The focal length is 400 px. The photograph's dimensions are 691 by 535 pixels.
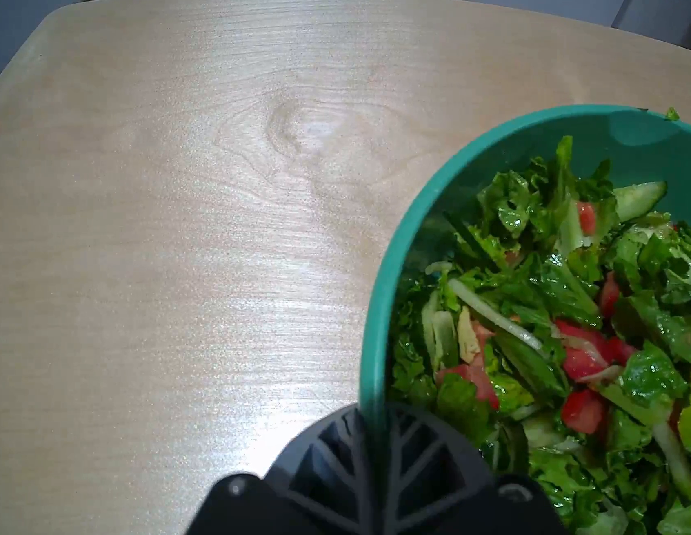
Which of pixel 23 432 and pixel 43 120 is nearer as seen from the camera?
pixel 23 432

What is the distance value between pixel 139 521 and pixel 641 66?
48.0 cm

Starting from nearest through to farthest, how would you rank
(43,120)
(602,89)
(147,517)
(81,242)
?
(147,517) → (81,242) → (43,120) → (602,89)

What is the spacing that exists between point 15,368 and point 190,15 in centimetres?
29.5

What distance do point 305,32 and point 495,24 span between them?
0.532 ft

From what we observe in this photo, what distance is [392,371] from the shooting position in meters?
0.129

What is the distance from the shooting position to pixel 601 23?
3.775ft

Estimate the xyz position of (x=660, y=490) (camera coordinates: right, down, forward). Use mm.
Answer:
(109, 77, 110)

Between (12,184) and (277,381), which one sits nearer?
(277,381)

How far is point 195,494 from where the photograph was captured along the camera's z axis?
0.507 feet

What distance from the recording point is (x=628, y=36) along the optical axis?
33.2 centimetres

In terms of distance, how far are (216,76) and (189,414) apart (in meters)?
0.226

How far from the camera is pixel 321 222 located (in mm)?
219

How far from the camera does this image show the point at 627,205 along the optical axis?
165 millimetres

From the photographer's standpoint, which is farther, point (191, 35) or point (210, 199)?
point (191, 35)

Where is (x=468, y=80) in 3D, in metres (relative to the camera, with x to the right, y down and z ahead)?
(0.088, -0.138, 0.281)

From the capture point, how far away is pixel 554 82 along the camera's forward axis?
0.936 feet

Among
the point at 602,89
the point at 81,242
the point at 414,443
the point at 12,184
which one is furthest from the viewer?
the point at 602,89

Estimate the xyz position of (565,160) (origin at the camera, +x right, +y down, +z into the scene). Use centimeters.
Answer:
(8.8, -4.4, 15.0)

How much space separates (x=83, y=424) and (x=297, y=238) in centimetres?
13.4

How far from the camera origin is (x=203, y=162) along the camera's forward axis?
240mm

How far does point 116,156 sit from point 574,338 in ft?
0.876

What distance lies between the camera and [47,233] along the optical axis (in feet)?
0.711
